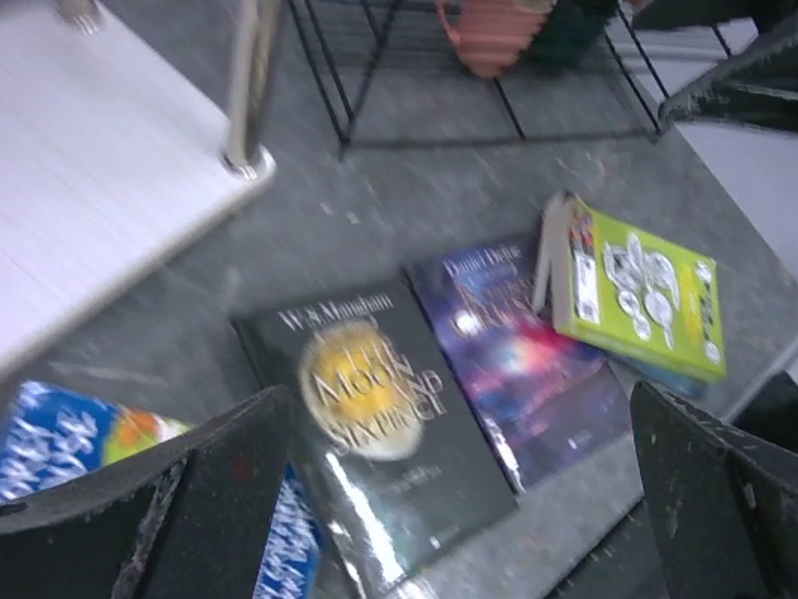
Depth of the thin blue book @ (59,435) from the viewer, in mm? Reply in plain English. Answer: Along the camera's viewing axis, the thin blue book @ (59,435) is 348 millimetres out.
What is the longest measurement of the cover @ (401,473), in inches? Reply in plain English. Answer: The length of the cover @ (401,473) is about 8.1 inches.
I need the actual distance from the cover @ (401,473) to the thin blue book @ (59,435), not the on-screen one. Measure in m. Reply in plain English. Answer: As the crow flies, the cover @ (401,473) to the thin blue book @ (59,435) is 0.213 metres.
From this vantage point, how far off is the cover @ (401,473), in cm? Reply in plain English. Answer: Seen from the camera, the cover @ (401,473) lies at a depth of 41.9 centimetres.
